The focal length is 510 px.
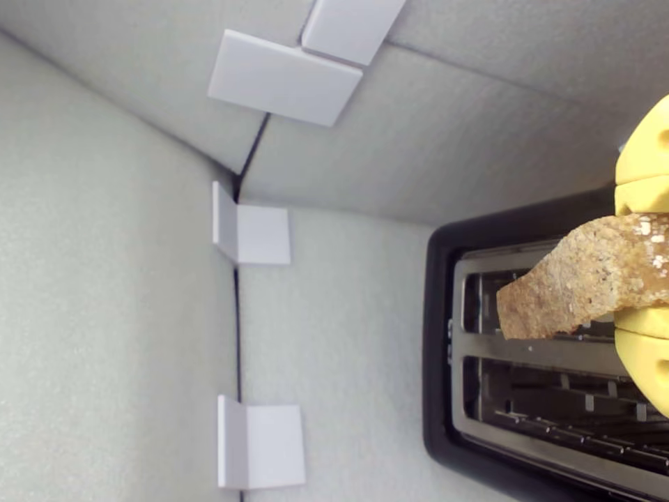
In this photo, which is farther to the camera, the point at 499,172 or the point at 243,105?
the point at 499,172

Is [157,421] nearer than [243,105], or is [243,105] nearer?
[157,421]

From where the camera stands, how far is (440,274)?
1.736 ft

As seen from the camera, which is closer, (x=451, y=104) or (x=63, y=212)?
(x=63, y=212)

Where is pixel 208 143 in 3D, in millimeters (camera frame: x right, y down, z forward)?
(-140, -119, 574)

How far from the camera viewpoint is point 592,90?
1.747ft

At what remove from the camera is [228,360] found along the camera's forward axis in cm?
51.4

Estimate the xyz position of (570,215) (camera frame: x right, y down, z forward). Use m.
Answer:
(0.185, -0.027, 0.407)

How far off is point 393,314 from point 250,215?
217mm

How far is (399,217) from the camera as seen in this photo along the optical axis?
2.357ft

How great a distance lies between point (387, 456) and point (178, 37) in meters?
0.46

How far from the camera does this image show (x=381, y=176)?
63.6cm

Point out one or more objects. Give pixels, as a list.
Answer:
- silver metal top plate (532, 348)

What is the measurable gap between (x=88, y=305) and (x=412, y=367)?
37.2 cm

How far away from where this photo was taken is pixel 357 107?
0.53m

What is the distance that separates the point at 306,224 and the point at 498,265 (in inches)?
10.80

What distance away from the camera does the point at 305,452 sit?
52.1cm

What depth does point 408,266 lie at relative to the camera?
0.68 metres
